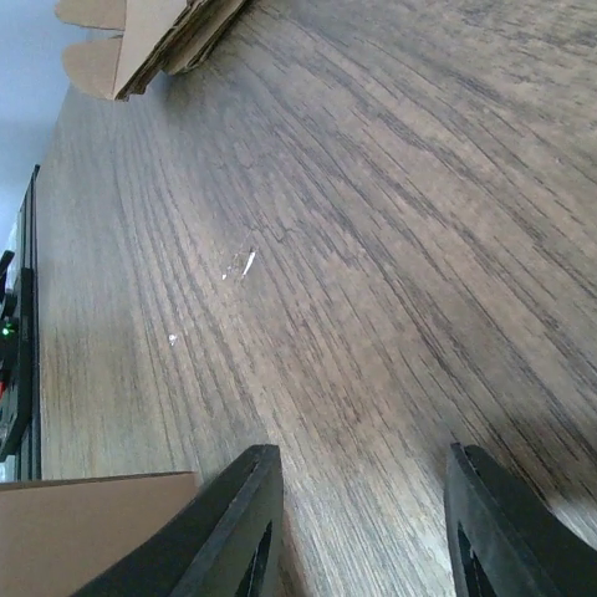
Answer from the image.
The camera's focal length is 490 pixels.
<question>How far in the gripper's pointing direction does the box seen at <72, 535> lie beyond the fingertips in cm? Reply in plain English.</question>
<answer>2.2 centimetres.</answer>
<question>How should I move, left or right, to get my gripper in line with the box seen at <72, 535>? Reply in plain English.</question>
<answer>Going by the photo, left.</answer>
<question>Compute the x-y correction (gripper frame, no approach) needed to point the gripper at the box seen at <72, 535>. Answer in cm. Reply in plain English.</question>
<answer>Shift 8.2 centimetres to the left and 4.7 centimetres down.</answer>
